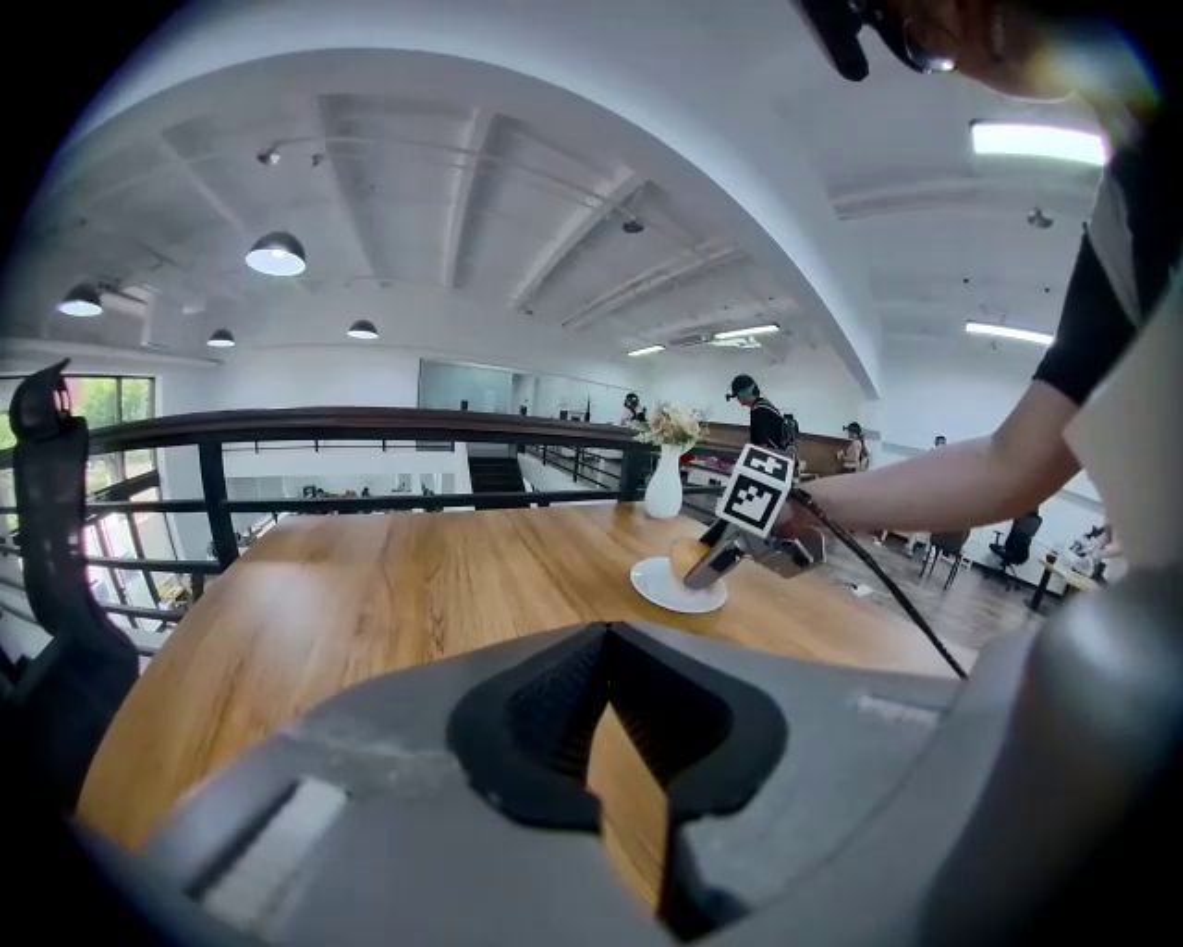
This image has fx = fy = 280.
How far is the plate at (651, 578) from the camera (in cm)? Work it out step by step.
Actual span ~ 14.6 cm
Edges: (632, 568), (719, 606)
Span in the image = sqrt((719 - 632)**2 + (606 - 568)**2) = 95 px
Distance = focal length * actual span / span in the image = 280 * 14.6 / 95 = 43.0 cm
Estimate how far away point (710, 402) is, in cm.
540.4
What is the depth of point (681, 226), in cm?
260.3
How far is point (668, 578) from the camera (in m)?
0.434
